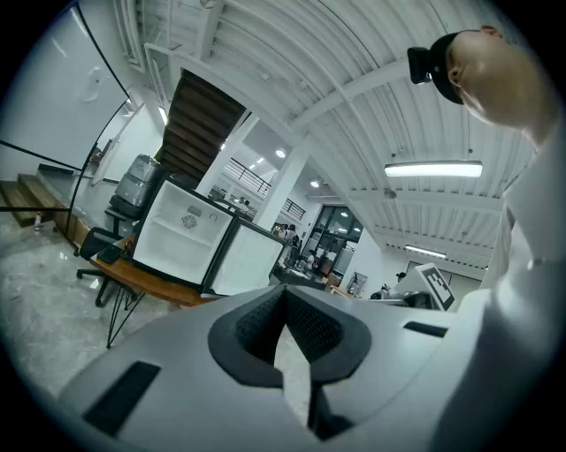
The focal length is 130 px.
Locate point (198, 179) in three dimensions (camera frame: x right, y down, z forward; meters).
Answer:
(-2.060, -1.080, 2.840)

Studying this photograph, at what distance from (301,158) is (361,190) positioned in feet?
5.346

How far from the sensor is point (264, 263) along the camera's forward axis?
82.4 centimetres

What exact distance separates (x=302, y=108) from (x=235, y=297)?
2.230 metres

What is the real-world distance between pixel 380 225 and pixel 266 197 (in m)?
3.717

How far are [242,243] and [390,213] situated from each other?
3.533 metres

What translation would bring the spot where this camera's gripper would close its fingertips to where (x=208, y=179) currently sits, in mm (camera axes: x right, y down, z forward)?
(-959, -616, 1406)

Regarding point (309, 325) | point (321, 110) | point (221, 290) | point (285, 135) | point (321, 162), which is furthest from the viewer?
point (321, 162)

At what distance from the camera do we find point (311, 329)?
0.074 metres

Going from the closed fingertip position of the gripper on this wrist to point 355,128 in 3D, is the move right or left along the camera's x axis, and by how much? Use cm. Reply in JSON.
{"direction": "right", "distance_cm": 96.4}

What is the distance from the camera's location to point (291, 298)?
0.311 ft

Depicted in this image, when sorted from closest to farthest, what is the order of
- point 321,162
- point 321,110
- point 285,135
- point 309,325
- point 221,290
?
1. point 309,325
2. point 221,290
3. point 321,110
4. point 285,135
5. point 321,162

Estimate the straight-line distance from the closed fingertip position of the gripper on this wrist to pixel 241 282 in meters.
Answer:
0.735

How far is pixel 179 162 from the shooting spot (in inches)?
99.18

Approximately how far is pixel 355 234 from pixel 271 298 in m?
5.236

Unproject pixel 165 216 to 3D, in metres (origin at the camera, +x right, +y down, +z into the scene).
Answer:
(-0.697, -0.043, 0.641)

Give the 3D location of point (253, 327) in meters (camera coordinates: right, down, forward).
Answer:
(-0.018, 0.063, 0.069)

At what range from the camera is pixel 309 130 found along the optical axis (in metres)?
1.863

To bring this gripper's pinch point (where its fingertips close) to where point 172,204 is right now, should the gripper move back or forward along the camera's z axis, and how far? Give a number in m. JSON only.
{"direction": "forward", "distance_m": 0.548}

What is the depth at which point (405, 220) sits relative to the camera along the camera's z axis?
261.5 centimetres

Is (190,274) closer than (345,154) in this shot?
Yes

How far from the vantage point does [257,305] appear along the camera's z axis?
0.247ft

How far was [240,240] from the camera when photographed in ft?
2.227

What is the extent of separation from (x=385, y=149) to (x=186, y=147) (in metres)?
3.665

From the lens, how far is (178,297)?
0.484 m

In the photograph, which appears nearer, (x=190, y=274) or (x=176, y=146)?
(x=190, y=274)

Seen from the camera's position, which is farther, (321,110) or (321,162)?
(321,162)
